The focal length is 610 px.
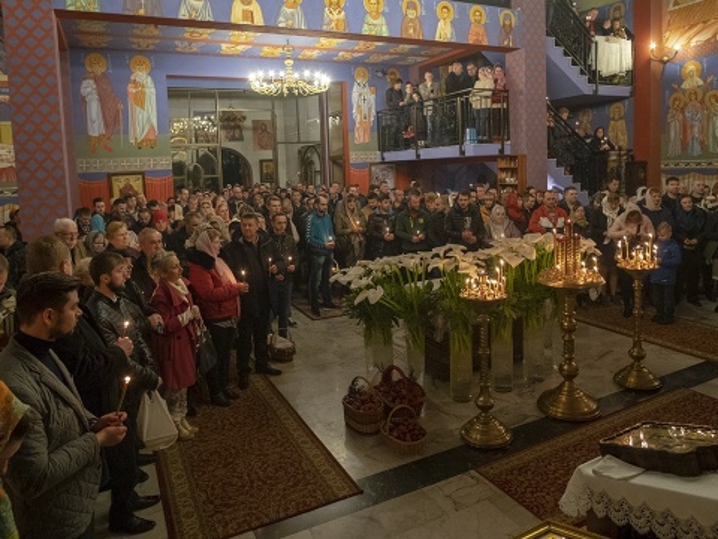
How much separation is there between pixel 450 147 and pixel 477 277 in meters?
9.71

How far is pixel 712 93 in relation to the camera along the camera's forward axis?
13659 mm

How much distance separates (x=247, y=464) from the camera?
4.75m

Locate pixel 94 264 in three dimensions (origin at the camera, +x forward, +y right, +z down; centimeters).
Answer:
(391, -169, -3)

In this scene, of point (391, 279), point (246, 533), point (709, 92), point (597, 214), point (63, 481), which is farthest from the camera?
point (709, 92)

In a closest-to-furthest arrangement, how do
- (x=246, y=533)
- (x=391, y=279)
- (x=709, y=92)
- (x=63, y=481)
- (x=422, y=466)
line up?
(x=63, y=481) < (x=246, y=533) < (x=422, y=466) < (x=391, y=279) < (x=709, y=92)

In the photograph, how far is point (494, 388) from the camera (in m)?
6.21

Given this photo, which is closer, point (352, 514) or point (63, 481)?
point (63, 481)

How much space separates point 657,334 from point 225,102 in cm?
1551

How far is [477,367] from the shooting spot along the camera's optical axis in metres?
6.53

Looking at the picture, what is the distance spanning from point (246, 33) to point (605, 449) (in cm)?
1226

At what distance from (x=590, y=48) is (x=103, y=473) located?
49.3ft

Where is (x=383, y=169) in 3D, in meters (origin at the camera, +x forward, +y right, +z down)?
(17.55, 0.71, -2.84)

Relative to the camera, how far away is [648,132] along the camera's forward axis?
47.9 feet

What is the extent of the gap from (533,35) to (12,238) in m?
10.7

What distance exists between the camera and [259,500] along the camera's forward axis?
4.23 metres

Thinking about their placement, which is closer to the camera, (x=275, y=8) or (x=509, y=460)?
(x=509, y=460)

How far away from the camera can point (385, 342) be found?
240 inches

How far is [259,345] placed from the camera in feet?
22.2

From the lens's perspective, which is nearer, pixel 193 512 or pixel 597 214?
pixel 193 512

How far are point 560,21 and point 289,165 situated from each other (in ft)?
30.0

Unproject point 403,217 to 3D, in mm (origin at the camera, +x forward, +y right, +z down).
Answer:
(10068, 724, -846)

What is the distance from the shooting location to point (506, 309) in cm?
596
